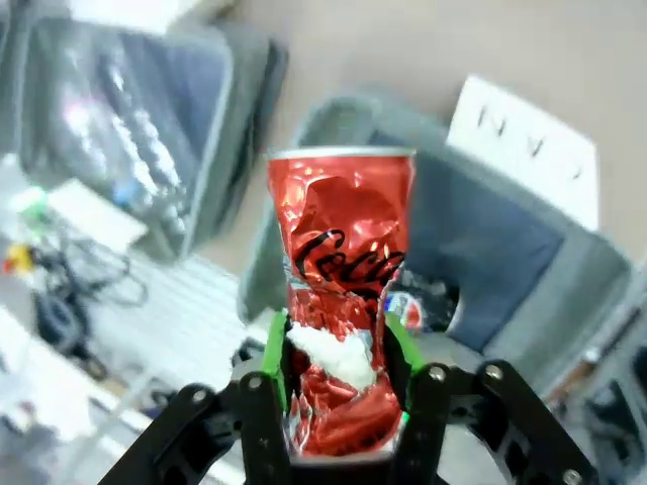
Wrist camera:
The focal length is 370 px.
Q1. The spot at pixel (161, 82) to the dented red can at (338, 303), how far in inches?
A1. 13.6

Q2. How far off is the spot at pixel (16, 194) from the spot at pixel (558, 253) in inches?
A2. 34.6

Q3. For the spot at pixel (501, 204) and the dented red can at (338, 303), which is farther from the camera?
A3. spot at pixel (501, 204)

